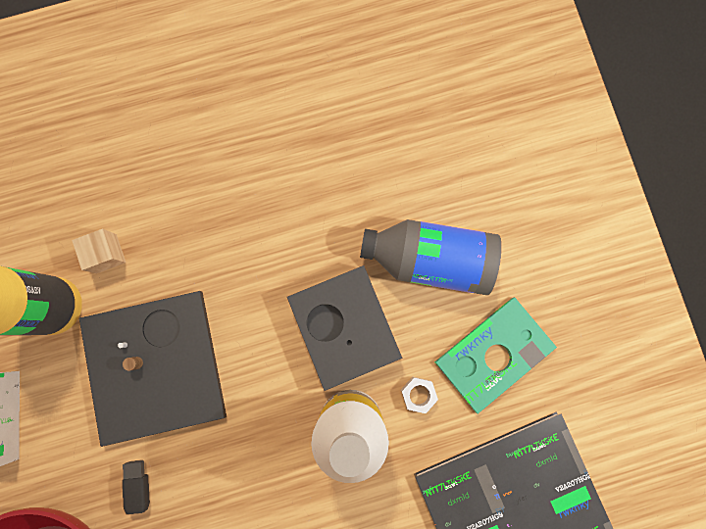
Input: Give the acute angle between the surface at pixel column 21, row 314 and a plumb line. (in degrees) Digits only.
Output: 0
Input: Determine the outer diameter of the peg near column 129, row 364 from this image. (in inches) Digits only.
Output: 0.5
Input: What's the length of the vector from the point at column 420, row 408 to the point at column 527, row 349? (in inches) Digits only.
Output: 5.0
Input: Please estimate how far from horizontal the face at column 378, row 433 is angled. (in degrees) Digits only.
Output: 60
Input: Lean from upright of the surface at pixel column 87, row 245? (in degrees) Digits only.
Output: 90
